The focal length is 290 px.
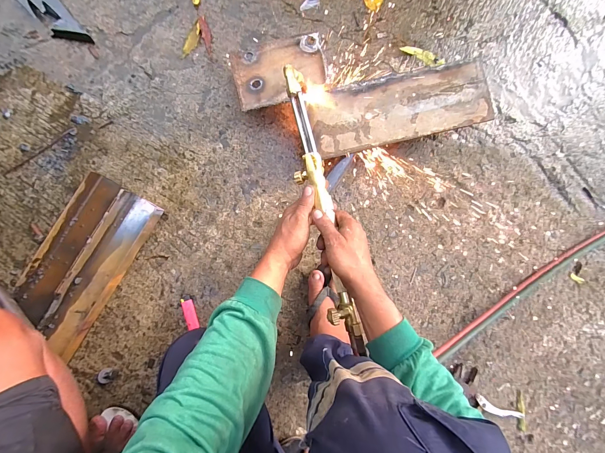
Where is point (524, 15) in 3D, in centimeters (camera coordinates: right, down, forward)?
(56.3, -53.6, 72.2)

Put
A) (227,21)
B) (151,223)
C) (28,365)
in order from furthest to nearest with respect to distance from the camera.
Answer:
1. (227,21)
2. (151,223)
3. (28,365)

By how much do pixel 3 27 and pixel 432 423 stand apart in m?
1.090

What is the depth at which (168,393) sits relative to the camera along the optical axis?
0.304 metres

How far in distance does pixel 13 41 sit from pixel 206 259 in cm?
68.0

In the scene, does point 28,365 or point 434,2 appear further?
point 434,2

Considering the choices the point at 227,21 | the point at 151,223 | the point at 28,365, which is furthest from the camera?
the point at 227,21

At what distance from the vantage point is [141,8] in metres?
0.678

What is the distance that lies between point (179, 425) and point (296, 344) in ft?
1.173

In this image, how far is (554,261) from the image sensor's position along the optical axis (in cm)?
69.9

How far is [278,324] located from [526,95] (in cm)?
80.2

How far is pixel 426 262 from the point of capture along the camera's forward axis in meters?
0.646

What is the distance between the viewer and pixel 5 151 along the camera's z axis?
2.086 ft

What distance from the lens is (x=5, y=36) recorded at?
660mm

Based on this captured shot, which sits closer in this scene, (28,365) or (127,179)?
(28,365)

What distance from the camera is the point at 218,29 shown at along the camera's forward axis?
674 mm

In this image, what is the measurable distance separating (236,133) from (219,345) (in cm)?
46.3

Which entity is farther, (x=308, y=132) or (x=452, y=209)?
(x=452, y=209)

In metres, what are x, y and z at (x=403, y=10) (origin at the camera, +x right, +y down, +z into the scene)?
(0.247, -0.526, 0.695)

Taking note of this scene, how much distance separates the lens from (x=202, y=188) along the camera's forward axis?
625 millimetres

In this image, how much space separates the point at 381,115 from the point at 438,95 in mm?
126

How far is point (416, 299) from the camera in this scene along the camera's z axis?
2.130 feet

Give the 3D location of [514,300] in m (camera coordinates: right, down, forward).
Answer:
(0.489, 0.169, 0.656)
